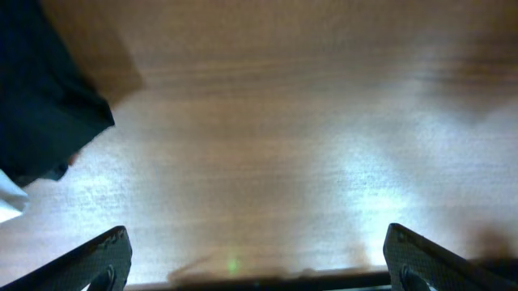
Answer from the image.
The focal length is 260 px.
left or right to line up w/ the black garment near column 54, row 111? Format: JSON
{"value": "left"}
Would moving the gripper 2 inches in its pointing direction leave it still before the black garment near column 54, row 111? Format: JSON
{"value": true}
